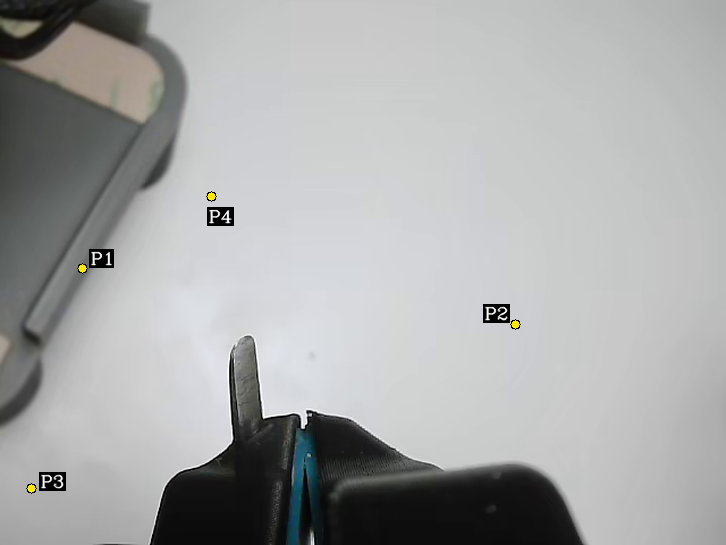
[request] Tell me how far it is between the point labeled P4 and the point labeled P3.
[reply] about 14.7 cm
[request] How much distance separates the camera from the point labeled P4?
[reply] about 32.8 cm
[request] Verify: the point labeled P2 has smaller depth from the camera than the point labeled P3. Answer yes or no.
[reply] no
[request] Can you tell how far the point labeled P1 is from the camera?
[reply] about 23.7 cm
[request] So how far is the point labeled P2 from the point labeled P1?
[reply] about 20.2 cm
